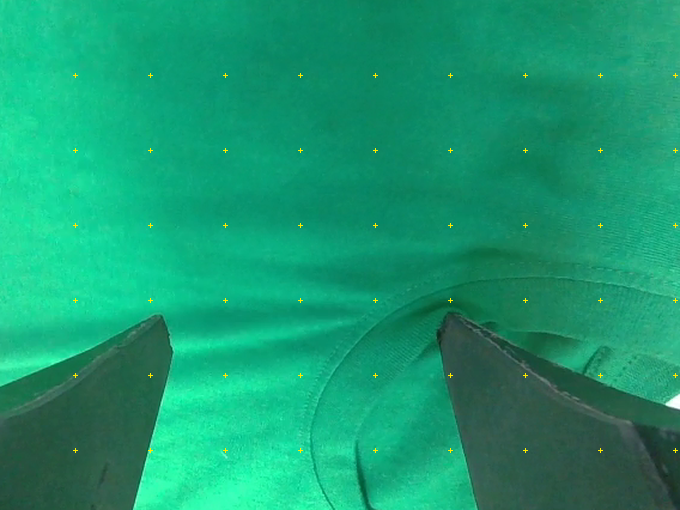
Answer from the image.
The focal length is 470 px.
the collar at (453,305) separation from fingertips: 46 mm
